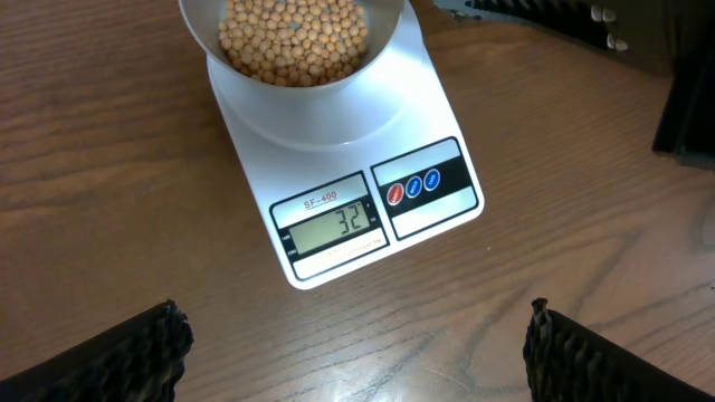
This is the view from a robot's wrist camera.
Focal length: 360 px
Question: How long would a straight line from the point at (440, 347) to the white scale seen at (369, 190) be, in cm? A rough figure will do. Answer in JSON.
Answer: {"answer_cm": 13}

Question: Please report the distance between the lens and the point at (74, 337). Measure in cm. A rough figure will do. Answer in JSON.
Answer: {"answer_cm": 23}

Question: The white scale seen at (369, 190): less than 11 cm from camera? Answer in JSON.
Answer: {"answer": false}

